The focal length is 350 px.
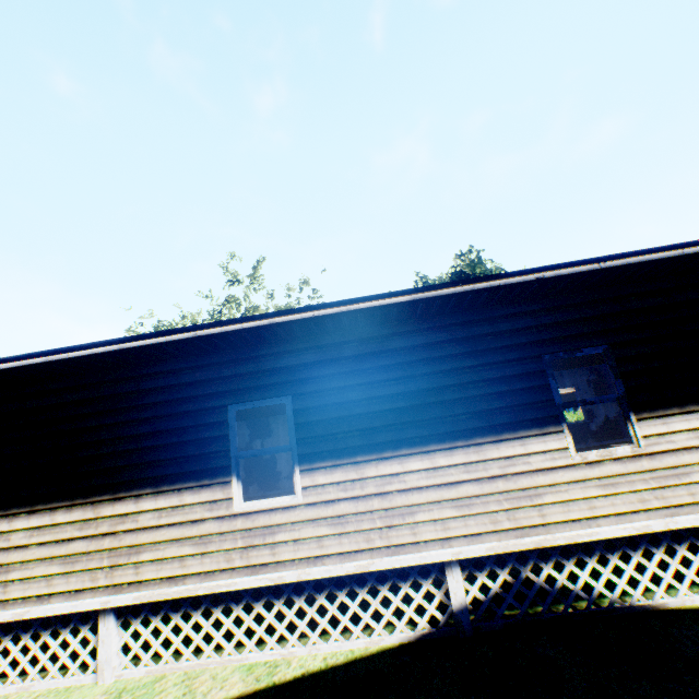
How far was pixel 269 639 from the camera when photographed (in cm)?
490

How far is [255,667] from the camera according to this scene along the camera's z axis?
4680mm

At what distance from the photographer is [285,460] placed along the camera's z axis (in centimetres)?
1507

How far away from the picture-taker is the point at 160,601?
16.7ft

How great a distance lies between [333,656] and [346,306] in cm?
466

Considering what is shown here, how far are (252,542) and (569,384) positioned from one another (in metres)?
14.6

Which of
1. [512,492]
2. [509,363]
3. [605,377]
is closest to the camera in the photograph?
[512,492]

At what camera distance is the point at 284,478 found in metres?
14.9

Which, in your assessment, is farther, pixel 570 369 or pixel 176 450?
pixel 570 369

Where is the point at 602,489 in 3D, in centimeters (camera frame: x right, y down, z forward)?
(357, 198, 493)

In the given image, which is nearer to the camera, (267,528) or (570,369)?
(267,528)

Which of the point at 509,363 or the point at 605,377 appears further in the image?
the point at 605,377

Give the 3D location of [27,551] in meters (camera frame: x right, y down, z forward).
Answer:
(-4.91, 3.08, 5.34)

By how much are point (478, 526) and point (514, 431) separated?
4.77 feet

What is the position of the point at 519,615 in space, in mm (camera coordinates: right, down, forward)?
(2297, 3597, 4727)

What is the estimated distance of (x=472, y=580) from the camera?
6.25 meters

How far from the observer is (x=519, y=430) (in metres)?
5.20

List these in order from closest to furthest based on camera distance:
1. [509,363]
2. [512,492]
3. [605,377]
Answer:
[512,492]
[509,363]
[605,377]

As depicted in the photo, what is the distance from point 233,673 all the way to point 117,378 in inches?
183

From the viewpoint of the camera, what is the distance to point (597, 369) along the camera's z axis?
1496 cm

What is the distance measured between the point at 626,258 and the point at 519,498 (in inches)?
138

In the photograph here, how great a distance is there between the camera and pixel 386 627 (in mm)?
5164

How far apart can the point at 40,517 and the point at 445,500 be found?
621cm
